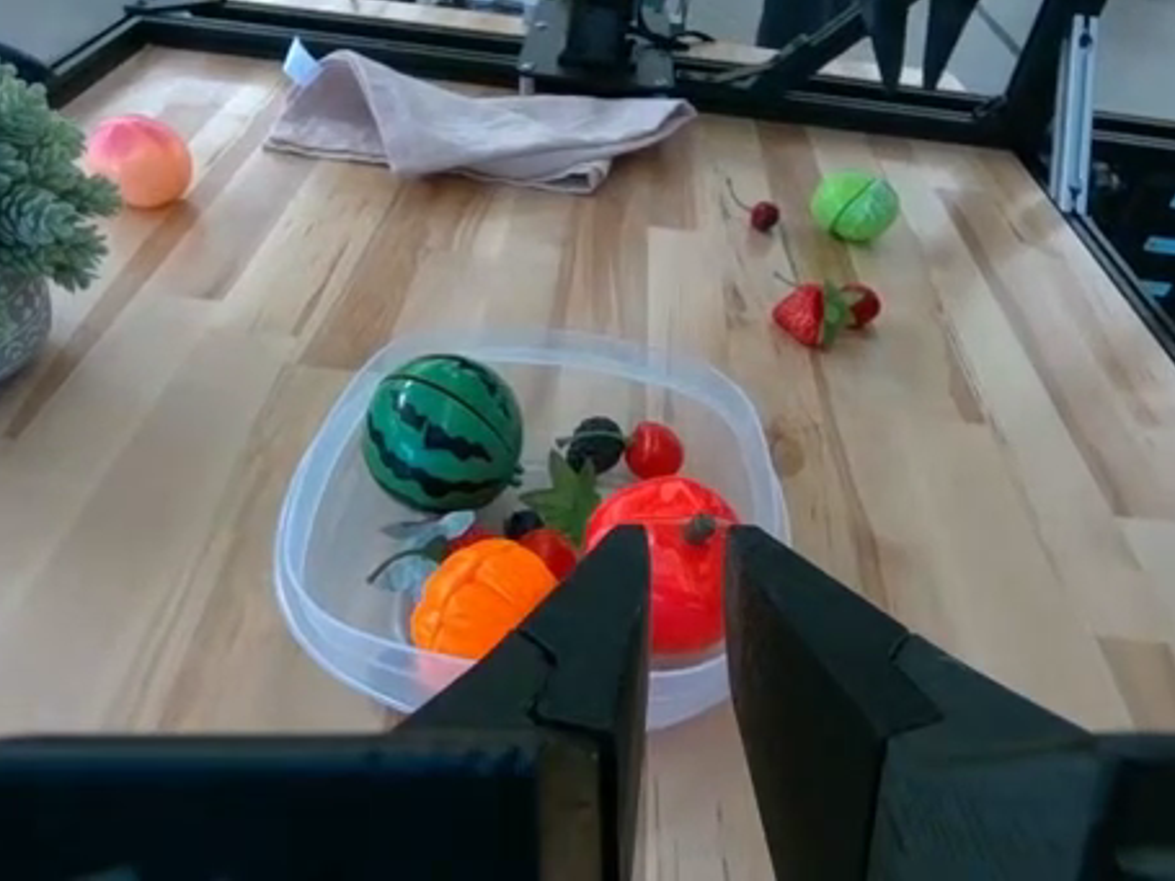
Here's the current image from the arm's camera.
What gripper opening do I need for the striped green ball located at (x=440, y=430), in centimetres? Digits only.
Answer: 6.0
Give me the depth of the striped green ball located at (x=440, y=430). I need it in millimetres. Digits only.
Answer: 312
